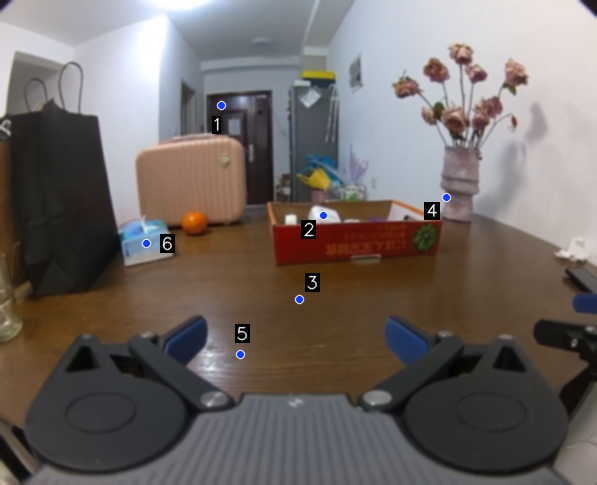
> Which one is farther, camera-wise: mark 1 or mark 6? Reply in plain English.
It would be mark 1.
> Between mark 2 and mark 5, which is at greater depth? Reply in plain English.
The farther one is mark 2.
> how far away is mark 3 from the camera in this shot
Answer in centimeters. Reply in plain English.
Maybe 35.4 centimetres.
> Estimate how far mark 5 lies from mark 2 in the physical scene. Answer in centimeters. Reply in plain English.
I'd say 36.5 centimetres.
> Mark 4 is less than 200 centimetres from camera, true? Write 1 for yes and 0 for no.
1
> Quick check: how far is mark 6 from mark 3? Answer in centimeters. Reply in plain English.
Around 31.2 centimetres.
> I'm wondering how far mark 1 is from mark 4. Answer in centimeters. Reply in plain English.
Roughly 453.8 centimetres in a straight line.
